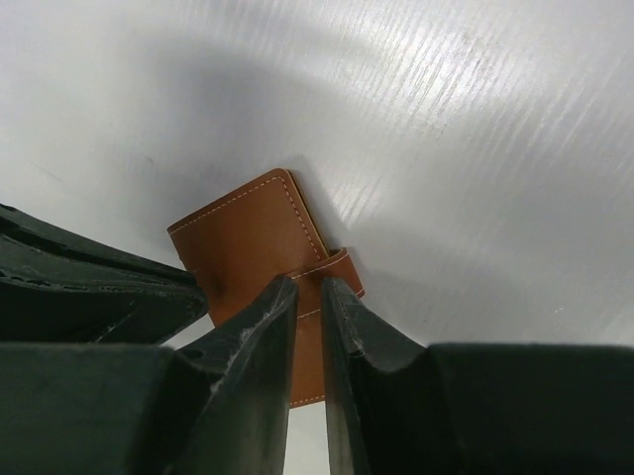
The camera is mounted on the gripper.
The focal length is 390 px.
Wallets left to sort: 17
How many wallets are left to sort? There are 17 wallets left to sort.
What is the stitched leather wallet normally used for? Holding cards and cash
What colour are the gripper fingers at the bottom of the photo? The gripper fingers are black.
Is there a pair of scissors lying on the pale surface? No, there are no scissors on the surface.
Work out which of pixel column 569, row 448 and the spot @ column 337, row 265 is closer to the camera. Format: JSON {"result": "pixel column 569, row 448"}
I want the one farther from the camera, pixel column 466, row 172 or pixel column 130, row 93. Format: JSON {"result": "pixel column 130, row 93"}
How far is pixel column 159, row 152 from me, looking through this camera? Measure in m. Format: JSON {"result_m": 0.205}
